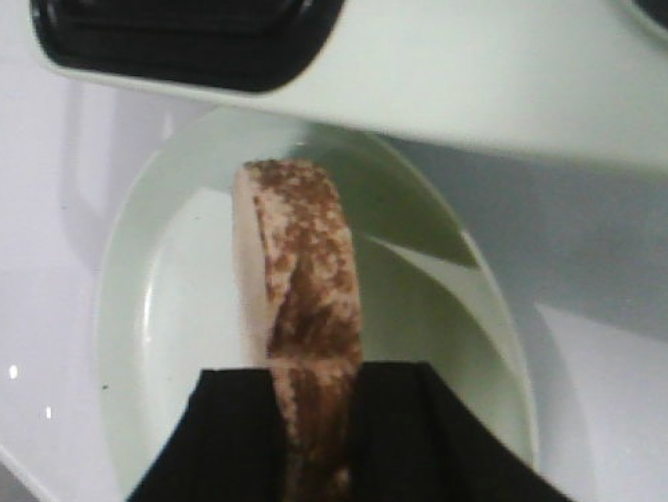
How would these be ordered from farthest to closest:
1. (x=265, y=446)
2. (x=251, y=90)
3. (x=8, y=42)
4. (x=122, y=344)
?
1. (x=8, y=42)
2. (x=122, y=344)
3. (x=251, y=90)
4. (x=265, y=446)

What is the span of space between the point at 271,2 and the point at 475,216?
7.8 centimetres

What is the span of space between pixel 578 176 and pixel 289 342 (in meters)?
0.096

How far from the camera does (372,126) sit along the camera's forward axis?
13.3cm

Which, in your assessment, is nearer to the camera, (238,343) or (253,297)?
(253,297)

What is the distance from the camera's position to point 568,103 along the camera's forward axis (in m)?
0.107

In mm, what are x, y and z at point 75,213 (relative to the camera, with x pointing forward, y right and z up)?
(319, -127, 18)

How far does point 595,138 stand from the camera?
10.5 cm

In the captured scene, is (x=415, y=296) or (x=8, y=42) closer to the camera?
(x=415, y=296)

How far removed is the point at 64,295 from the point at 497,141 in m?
0.272

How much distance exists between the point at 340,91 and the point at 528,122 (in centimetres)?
4.1

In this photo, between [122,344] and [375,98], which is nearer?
[375,98]

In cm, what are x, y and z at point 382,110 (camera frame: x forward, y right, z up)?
(13.0, 0.9, 2.8)

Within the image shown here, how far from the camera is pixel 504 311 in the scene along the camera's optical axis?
151 millimetres

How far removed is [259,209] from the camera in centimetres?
11.1

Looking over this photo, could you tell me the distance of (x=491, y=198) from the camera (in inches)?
7.01

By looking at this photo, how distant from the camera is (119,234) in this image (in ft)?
0.818

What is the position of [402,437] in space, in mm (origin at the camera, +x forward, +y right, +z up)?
(93, 9, -26)

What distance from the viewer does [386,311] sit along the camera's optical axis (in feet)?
0.643

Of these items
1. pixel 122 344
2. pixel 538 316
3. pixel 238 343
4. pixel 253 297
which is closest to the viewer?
pixel 253 297

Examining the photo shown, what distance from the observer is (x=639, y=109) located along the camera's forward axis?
0.101 m

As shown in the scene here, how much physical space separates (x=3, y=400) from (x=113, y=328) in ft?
0.537

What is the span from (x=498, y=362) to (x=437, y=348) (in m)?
0.019
